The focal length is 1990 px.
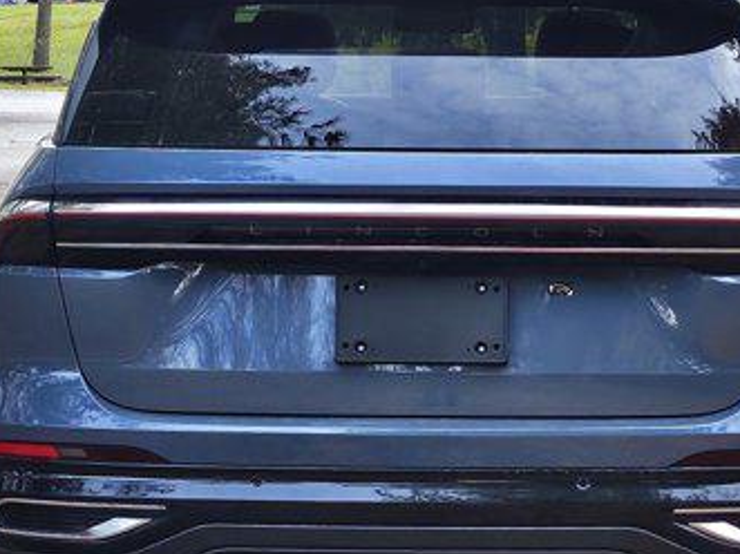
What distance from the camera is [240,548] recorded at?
3805 millimetres

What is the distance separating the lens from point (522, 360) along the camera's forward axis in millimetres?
3781

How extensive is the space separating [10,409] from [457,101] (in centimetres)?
107

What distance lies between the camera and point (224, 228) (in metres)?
3.77

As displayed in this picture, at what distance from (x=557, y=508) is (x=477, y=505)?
15cm

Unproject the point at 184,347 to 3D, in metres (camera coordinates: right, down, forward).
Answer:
(-0.35, 0.13, 3.82)

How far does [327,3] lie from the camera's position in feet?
13.5

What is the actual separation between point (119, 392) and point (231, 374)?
228 mm

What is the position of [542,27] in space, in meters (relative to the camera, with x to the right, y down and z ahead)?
(0.35, -0.51, 4.10)

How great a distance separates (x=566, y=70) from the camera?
404cm

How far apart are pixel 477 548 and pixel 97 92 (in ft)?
3.96

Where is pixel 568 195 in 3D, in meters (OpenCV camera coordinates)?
(0.38, -0.15, 3.76)

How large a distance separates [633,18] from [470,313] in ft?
2.60

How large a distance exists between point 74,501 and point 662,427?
1.14 m

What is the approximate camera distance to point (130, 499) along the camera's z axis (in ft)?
12.6

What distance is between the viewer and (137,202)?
3.82 metres

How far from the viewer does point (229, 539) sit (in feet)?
12.5

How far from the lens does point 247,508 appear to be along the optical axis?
3.78 m
